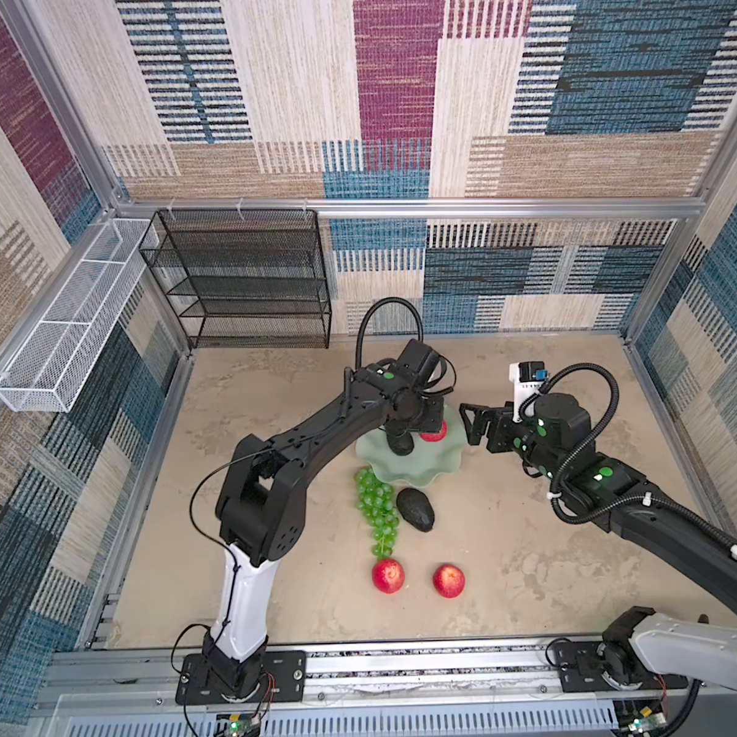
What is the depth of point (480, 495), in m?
0.948
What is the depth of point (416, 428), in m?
0.827
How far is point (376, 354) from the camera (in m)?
1.213
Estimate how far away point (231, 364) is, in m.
1.188
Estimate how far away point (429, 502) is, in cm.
91.3
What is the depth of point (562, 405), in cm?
60.7
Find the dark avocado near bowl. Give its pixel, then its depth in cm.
(414, 505), 88.5 cm
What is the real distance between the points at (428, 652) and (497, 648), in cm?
11.5
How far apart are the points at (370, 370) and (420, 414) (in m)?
0.152
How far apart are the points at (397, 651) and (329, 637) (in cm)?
11.7
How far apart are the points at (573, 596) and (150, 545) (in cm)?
79.6
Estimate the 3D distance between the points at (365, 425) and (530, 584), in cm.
46.2
